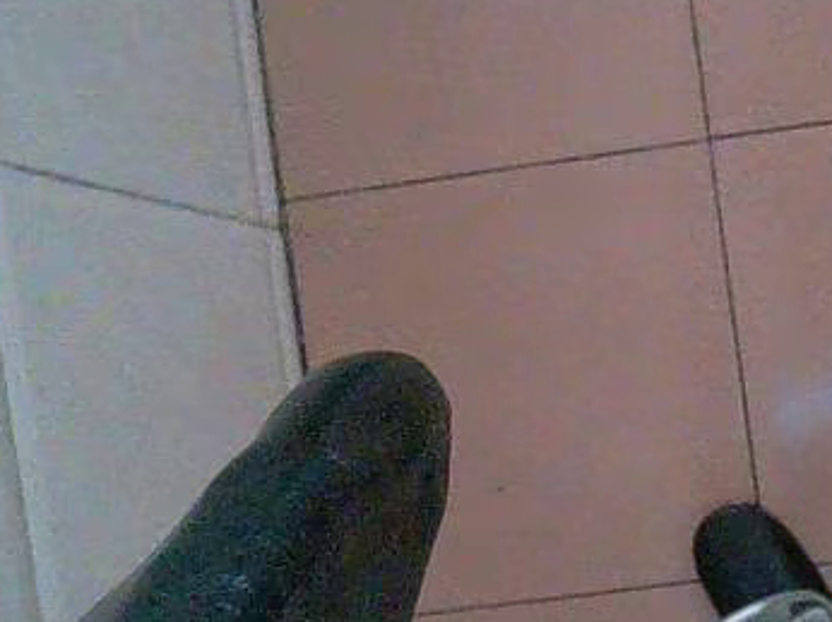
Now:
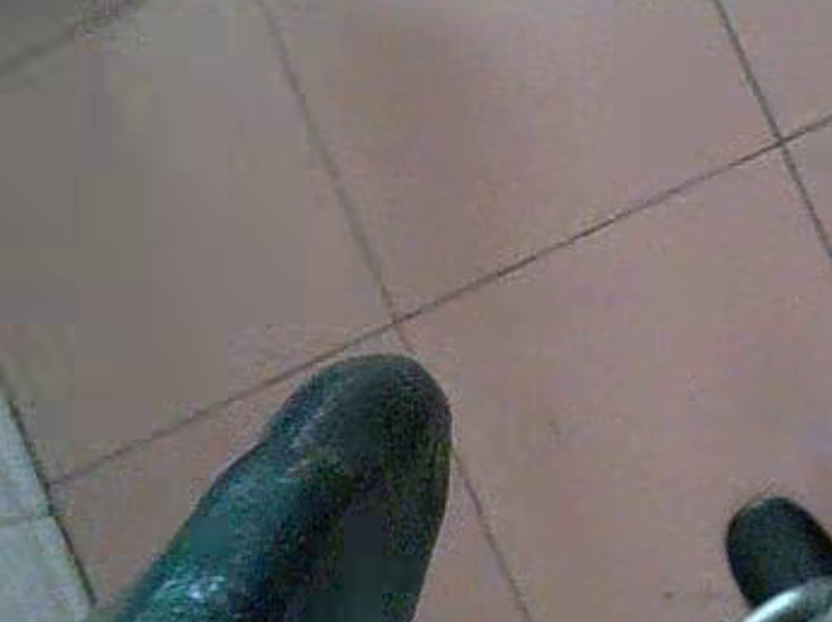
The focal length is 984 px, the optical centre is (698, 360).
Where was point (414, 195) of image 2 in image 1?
[745, 11]
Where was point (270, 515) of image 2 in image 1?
on the gripper
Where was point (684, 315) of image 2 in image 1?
out of view
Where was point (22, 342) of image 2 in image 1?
[290, 48]
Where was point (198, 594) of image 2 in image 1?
on the gripper
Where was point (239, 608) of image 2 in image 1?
on the gripper
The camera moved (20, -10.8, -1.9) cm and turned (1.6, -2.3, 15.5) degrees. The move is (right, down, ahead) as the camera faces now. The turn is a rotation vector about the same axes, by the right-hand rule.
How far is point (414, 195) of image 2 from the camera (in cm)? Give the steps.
Match in image 1: (745, 11)
Lens distortion: small
Corrected for the turn = (745, 11) rotated by (-1.6, 2.3, -15.5) degrees = (693, 36)
Disparity in x = 693 - 414 = 279 px
Pixels from centre = 693 - 698 = -5 px
Depth = (focal length · move right - pixels from centre · move ahead) / disparity = (984 · 20 - (-5) · (-1.9)) / 279 = (19680 - 9.5) / 279 = 19670.5 / 279 = 70.5 cm
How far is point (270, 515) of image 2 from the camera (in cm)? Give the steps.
Match in image 1: it moves with the camera, so can't triangulate
Depth by eye ≈ 6.8 cm
